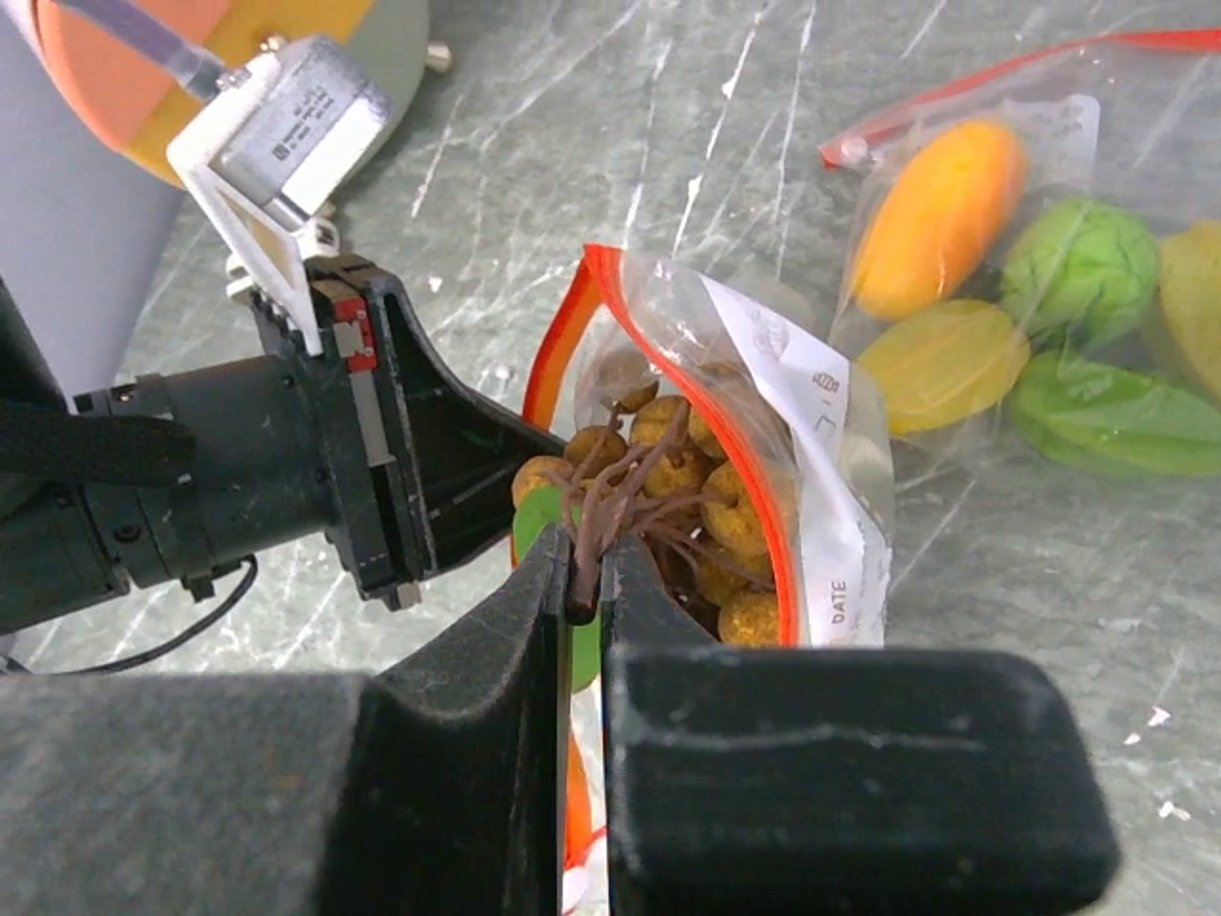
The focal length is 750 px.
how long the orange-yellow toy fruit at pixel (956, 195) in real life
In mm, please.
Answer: 117
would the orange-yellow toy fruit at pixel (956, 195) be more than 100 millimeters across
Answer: No
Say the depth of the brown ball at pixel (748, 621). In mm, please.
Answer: 196
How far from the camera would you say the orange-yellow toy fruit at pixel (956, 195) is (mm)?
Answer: 378
